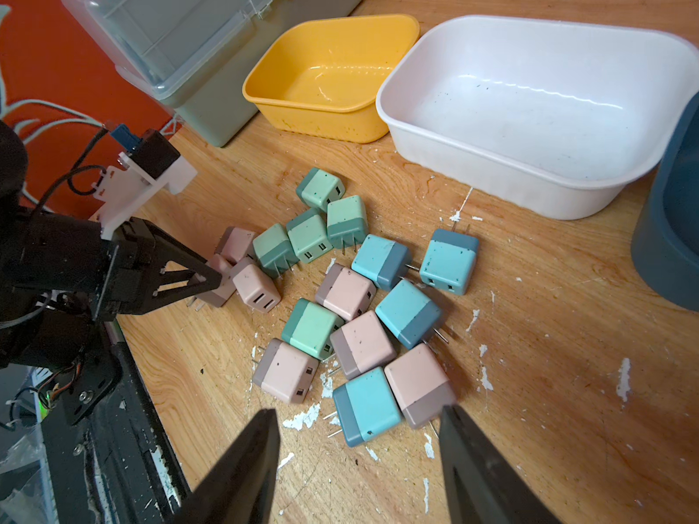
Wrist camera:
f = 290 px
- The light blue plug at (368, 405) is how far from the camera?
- It's about 230 mm away.
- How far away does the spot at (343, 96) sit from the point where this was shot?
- Around 449 mm.
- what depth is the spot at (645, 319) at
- The depth is 207 mm.
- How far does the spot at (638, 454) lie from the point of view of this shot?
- The spot at (638, 454) sits about 182 mm away.
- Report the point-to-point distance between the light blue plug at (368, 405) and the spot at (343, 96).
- Close to 407 mm.
